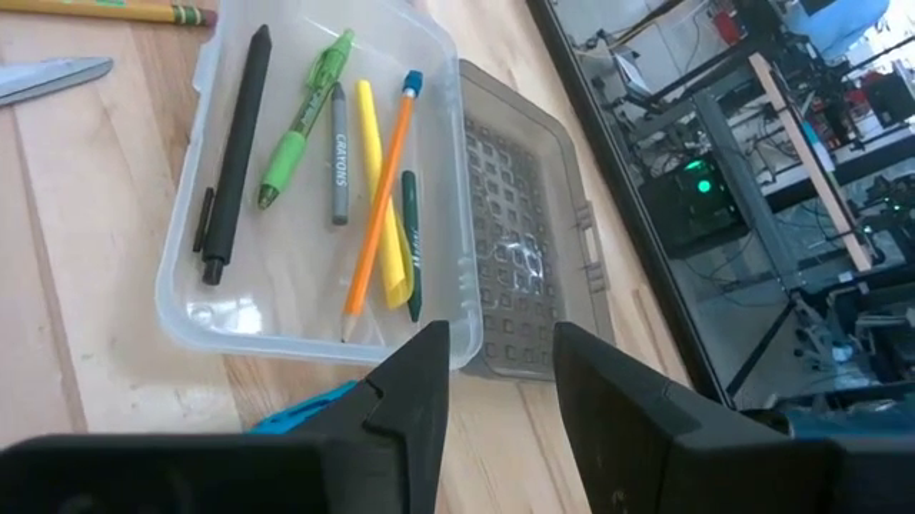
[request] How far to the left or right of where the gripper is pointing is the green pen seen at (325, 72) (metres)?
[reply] Roughly 0.084m left for the green pen seen at (325, 72).
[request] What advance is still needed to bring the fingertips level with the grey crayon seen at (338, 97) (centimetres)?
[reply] Still 17.3cm.
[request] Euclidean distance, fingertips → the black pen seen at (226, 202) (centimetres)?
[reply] 14.0cm, roughly.
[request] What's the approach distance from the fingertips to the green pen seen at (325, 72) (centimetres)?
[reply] 17.8cm along the approach axis.
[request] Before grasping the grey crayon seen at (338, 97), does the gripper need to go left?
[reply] Yes
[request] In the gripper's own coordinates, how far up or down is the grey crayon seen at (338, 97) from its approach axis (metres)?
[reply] For the arm to point straight at the grey crayon seen at (338, 97), its up/down shift in the gripper's own frame is 0.050m up.
